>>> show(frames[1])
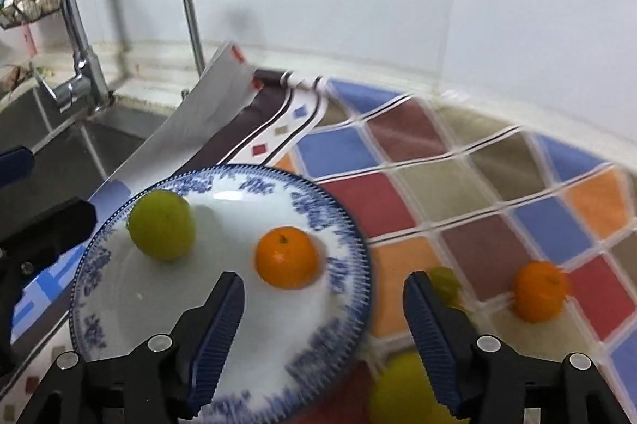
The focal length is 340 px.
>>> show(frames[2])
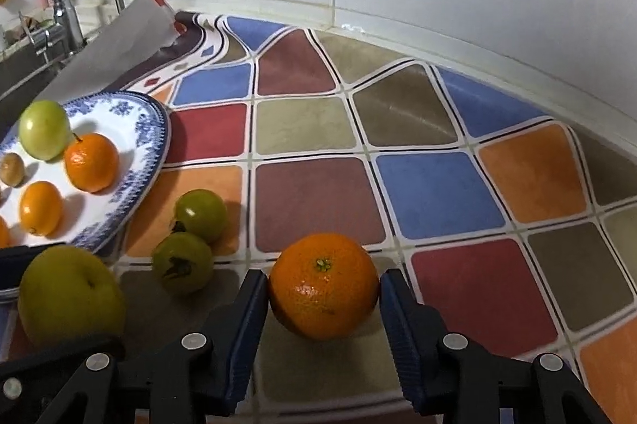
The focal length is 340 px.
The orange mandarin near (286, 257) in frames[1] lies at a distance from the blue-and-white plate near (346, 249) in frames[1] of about 1.8 in.
